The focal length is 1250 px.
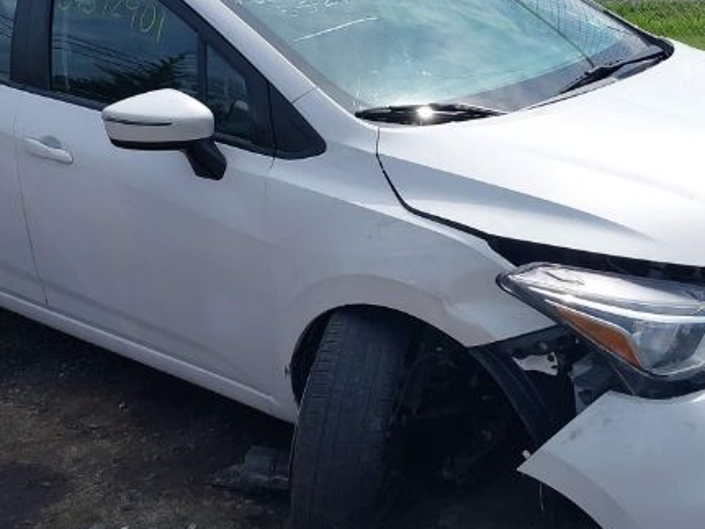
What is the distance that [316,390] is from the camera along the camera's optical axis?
3259 millimetres

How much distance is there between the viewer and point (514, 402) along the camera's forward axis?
9.74 feet

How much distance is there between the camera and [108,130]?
3.50m

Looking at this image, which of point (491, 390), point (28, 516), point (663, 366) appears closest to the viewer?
point (663, 366)

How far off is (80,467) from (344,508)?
48.5 inches

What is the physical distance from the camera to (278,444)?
4.11m

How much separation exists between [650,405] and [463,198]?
2.31ft

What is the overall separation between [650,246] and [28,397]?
274cm

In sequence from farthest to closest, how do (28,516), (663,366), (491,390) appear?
(28,516)
(491,390)
(663,366)

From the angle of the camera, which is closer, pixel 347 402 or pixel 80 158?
pixel 347 402

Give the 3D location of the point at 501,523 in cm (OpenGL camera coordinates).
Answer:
(42, -73, -354)

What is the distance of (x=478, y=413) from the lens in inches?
133

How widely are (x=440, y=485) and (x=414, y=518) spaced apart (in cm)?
16

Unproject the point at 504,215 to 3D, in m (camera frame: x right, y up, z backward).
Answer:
(0.37, 0.12, -3.01)

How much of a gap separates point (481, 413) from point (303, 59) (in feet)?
3.66

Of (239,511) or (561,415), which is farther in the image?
(239,511)

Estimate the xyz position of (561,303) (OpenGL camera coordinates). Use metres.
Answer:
(0.47, -0.09, -2.81)

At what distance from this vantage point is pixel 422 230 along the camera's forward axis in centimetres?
309

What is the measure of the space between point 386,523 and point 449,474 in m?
0.24

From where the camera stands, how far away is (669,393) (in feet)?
8.97

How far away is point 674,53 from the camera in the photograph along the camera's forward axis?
13.6ft

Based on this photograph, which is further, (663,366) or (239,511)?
(239,511)

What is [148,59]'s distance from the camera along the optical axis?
3928 millimetres
